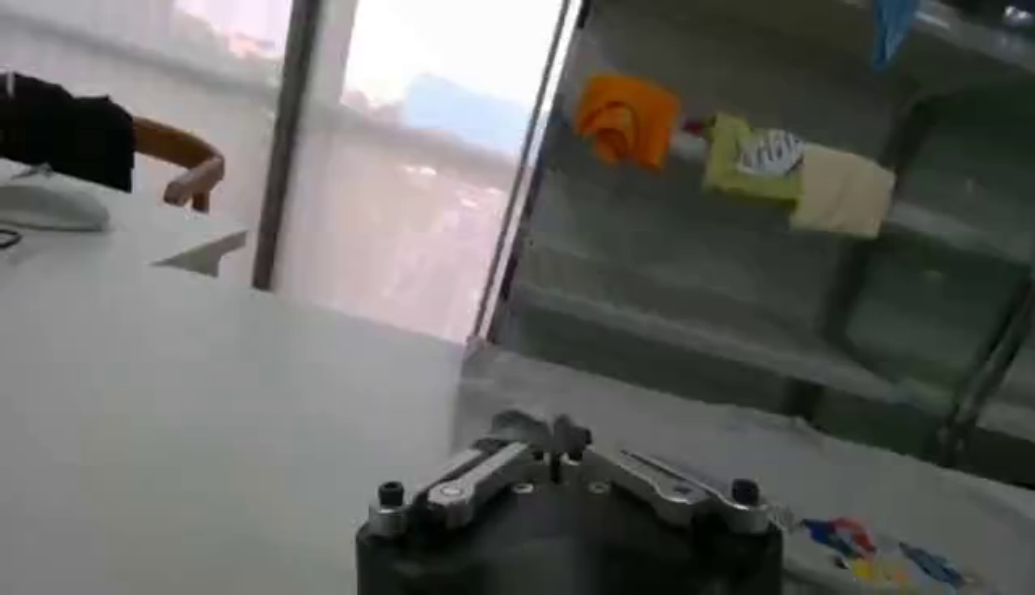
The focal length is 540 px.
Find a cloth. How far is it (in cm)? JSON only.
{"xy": [626, 117], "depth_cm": 97.0}
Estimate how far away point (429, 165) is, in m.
1.586
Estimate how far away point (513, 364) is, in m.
0.513
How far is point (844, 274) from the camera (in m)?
1.450
